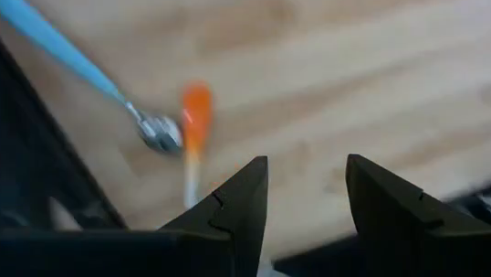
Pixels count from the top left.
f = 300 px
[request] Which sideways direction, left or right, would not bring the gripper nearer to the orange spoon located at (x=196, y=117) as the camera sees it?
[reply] Right.
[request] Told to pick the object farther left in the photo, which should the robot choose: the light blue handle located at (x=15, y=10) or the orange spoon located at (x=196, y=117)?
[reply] The light blue handle.
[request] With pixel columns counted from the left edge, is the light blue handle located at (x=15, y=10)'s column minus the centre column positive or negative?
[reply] Negative.
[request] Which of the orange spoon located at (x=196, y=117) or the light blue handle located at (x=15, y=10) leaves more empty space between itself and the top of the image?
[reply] The orange spoon.
